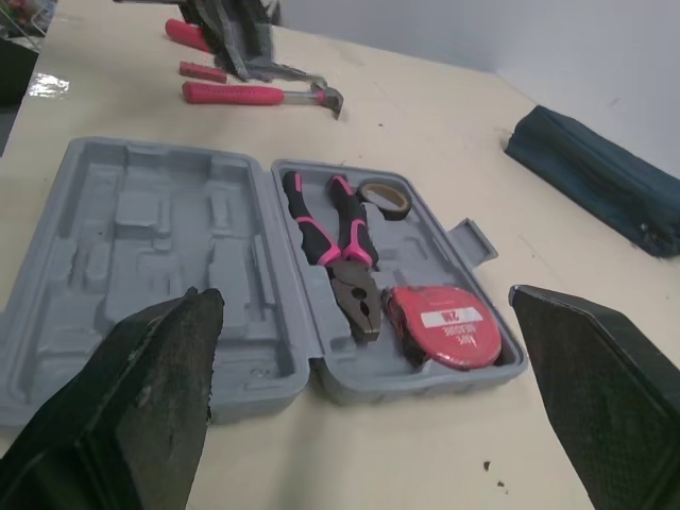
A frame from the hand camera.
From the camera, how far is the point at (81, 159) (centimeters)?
That's 25.5 centimeters.

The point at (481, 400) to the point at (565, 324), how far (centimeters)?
~16.3 centimeters

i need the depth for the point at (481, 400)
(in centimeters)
That's 22.3 centimeters.

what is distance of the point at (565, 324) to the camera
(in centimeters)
Roughly 7.8 centimeters from the viewpoint.

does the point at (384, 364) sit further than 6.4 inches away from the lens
yep

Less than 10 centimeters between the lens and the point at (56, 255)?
nope

